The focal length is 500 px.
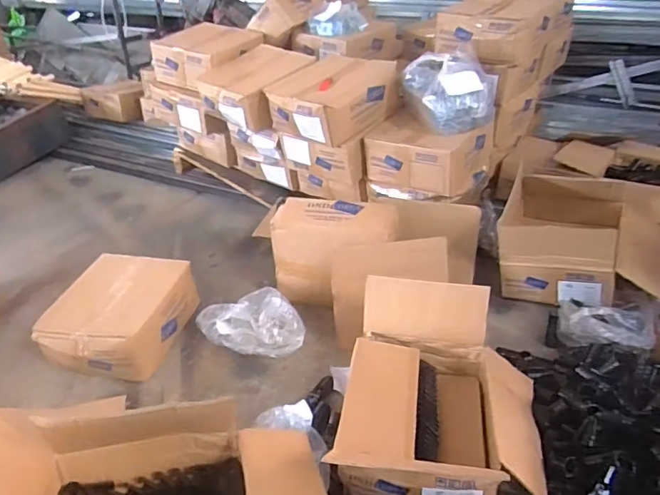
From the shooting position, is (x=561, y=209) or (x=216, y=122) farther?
(x=216, y=122)

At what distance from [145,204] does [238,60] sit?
2.173ft

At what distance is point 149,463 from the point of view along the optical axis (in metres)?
0.901

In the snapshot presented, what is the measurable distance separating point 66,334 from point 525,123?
5.386 ft

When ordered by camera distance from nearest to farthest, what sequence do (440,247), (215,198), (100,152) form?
(440,247)
(215,198)
(100,152)

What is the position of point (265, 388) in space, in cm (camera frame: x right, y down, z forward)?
(-15.0, 32.5, 116.0)

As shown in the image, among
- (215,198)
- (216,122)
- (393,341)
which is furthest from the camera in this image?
(215,198)

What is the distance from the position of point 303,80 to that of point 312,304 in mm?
718

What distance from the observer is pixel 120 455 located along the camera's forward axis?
0.890 m

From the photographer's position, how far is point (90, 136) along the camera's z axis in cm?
258.2

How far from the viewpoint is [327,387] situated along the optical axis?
1.130 meters

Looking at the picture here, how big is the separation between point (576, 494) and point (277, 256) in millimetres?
846

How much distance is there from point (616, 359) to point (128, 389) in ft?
3.550

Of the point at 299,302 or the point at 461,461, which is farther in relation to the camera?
the point at 299,302

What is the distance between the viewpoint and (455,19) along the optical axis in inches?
64.74

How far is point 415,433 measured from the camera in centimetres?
92.9

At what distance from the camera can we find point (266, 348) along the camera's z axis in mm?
1201

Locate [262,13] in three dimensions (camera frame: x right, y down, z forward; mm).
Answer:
(-275, -958, 2062)

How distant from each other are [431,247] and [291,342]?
42.6 centimetres

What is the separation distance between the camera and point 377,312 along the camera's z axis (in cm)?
113.4

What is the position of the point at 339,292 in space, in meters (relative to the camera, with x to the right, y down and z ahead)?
(0.024, 0.111, 1.231)

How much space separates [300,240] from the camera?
1300 mm

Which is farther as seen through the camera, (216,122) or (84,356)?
(216,122)
